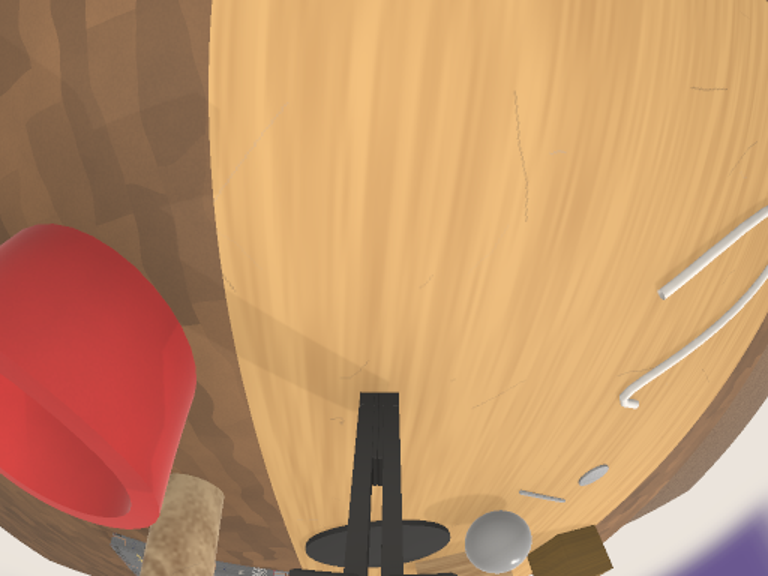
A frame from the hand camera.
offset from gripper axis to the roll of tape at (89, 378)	left 6.1 centimetres and up 4.7 centimetres
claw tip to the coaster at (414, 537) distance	14.4 centimetres
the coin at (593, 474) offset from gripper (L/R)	right 14.1 centimetres
